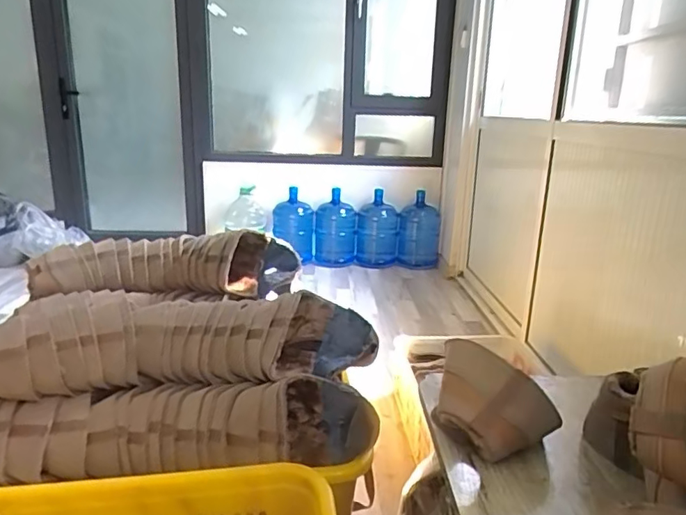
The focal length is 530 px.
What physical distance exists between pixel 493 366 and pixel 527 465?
0.421 ft

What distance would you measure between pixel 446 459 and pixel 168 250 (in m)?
1.136

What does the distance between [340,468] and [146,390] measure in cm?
42.2

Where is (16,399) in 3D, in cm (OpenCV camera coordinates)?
(-55.7, 24.3, 89.7)

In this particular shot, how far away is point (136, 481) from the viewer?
0.780 metres

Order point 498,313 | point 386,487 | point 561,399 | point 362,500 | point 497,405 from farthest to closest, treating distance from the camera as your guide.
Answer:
point 498,313, point 386,487, point 362,500, point 561,399, point 497,405

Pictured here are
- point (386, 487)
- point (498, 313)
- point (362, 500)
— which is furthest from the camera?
point (498, 313)

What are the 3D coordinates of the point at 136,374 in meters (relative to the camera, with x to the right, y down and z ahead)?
(-0.398, 0.225, 1.015)

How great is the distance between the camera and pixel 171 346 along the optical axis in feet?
3.350

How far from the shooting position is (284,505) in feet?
2.690

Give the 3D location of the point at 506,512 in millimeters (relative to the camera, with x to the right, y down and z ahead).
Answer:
(191, 298, 614)

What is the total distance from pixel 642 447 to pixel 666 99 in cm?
188.0

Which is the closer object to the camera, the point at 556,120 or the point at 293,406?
the point at 293,406

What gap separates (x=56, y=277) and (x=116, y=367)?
21.97 inches

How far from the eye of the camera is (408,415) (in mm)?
1744

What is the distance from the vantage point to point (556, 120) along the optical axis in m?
1.851

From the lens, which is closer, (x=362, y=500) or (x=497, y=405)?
(x=497, y=405)

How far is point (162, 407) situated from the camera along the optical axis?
3.156 ft

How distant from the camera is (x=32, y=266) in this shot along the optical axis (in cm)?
141.0

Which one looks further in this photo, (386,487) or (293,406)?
(386,487)

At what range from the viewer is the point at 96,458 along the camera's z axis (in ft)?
3.014

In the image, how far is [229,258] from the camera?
1484 millimetres

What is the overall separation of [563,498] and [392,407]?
122.3 centimetres
